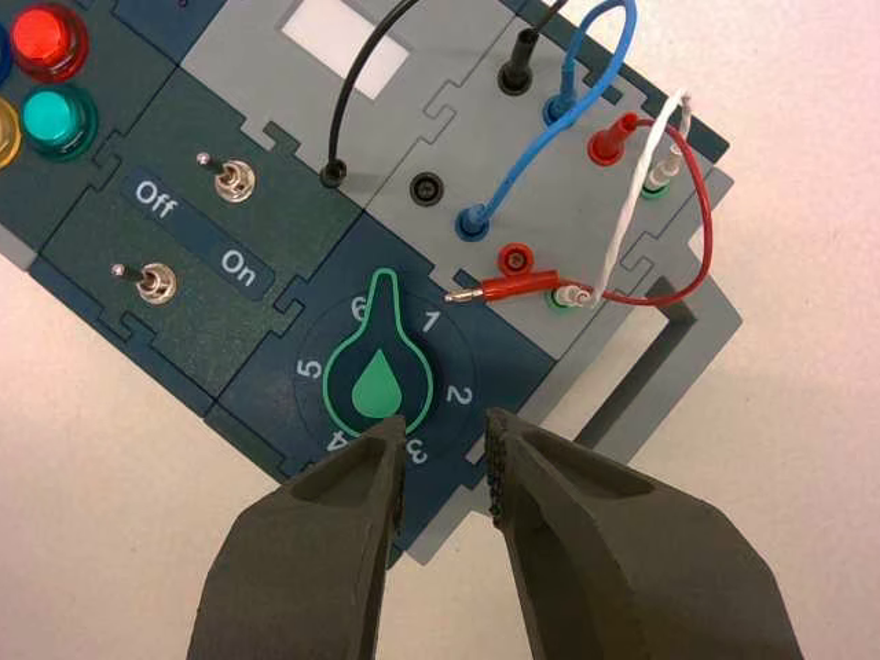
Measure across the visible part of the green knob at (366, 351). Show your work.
Actual size ≈ 3.3 cm
Edges: (332, 353), (420, 349)
Apparent size = √((420 − 332)² + (353 − 349)²) = 88 px
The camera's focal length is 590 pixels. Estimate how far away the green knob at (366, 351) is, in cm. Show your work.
Distance = focal length × actual size ÷ apparent size = 590 × 3.3 ÷ 88 = 22.1 cm
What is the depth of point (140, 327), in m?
0.243
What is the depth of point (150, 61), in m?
0.241
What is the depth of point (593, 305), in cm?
23.0
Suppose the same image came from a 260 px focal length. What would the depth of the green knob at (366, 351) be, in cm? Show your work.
Distance = focal length × actual size ÷ apparent size = 260 × 3.3 ÷ 88 = 9.8 cm
